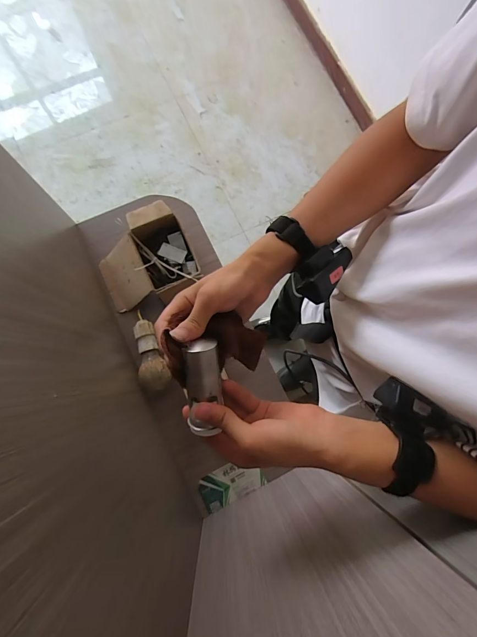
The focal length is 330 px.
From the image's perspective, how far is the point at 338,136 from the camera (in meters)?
1.719

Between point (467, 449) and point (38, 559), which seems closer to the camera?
point (38, 559)

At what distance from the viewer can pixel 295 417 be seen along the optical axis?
0.316 meters

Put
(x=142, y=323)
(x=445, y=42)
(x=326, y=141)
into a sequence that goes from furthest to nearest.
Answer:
(x=326, y=141)
(x=142, y=323)
(x=445, y=42)

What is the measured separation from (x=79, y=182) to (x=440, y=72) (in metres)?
1.766

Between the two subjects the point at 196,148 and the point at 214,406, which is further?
the point at 196,148

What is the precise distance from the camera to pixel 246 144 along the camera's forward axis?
170.8 cm

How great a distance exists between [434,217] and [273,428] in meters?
0.232

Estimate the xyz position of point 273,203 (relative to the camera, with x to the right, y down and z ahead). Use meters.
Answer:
(0.170, -0.560, 1.600)

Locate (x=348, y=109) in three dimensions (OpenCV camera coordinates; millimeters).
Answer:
(606, -1147, 1803)

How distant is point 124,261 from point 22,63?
2.226 metres

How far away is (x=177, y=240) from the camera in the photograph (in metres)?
0.655

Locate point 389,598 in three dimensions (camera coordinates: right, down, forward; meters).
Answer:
(0.120, 0.222, 0.257)

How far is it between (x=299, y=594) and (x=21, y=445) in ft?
0.921

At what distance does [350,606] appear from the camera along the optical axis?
26.6cm

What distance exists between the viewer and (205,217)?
62.26 inches

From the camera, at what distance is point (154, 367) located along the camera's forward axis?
0.586 m

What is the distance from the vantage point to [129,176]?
1.643 meters

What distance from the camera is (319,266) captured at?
1.157 feet

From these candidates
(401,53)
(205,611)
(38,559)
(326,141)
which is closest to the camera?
(38,559)

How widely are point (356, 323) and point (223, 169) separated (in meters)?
1.534

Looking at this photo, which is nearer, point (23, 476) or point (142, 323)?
point (23, 476)

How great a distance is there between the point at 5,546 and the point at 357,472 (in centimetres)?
26.2
